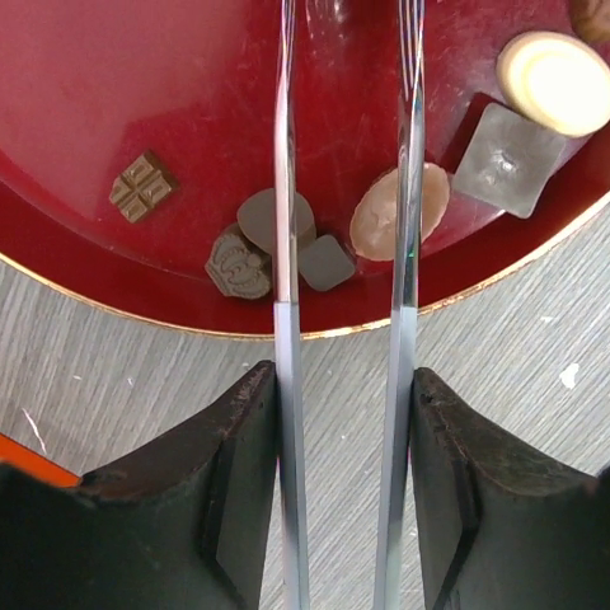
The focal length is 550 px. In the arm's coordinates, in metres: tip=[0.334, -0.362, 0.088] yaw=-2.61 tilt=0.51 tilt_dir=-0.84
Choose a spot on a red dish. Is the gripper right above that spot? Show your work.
Red dish: pixel (8, 95)
Going straight down, the gripper lands at: (356, 317)
Offset right in the picture ≈ -0.125 m
Offset up in the picture ≈ 0.071 m
Picture right, in the arm's axes = (cos(yaw), sin(yaw)) = (cos(-2.61), sin(-2.61)) = (-0.862, -0.507)
Picture up, in the arm's axes = (-sin(yaw), cos(yaw)) = (0.507, -0.862)
Move = offset right · picture right + offset up · picture up = -0.125 · (-0.862, -0.507) + 0.071 · (0.507, -0.862) = (0.144, 0.002) m
Target = tip + move = (0.334, -0.362) + (0.144, 0.002) = (0.478, -0.360) m
Length of the move = √(0.144² + 0.002²) = 0.144 m
Lined up (within 0.02 m)? 0.144 ≥ 0.02, so no
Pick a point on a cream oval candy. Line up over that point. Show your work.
Cream oval candy: pixel (558, 83)
Going straight down, the gripper lands at: (356, 317)
Offset right in the picture ≈ 0.059 m
Offset up in the picture ≈ 0.074 m
Picture right, in the arm's axes = (cos(yaw), sin(yaw)) = (cos(-2.61), sin(-2.61)) = (-0.862, -0.507)
Picture up, in the arm's axes = (-sin(yaw), cos(yaw)) = (0.507, -0.862)
Move = offset right · picture right + offset up · picture up = 0.059 · (-0.862, -0.507) + 0.074 · (0.507, -0.862) = (-0.013, -0.094) m
Target = tip + move = (0.334, -0.362) + (-0.013, -0.094) = (0.321, -0.456) m
Length of the move = √((-0.013)² + (-0.094)²) = 0.095 m
Lined up before the move (within 0.02 m)? 0.095 ≥ 0.02, so no
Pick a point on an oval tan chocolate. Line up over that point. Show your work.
Oval tan chocolate: pixel (603, 26)
Going straight down, the gripper lands at: (356, 317)
Offset right in the picture ≈ 0.069 m
Offset up in the picture ≈ 0.089 m
Picture right, in the arm's axes = (cos(yaw), sin(yaw)) = (cos(-2.61), sin(-2.61)) = (-0.862, -0.507)
Picture up, in the arm's axes = (-sin(yaw), cos(yaw)) = (0.507, -0.862)
Move = offset right · picture right + offset up · picture up = 0.069 · (-0.862, -0.507) + 0.089 · (0.507, -0.862) = (-0.014, -0.112) m
Target = tip + move = (0.334, -0.362) + (-0.014, -0.112) = (0.320, -0.474) m
Length of the move = √((-0.014)² + (-0.112)²) = 0.113 m
Lined up before the move (within 0.02 m)? 0.113 ≥ 0.02, so no
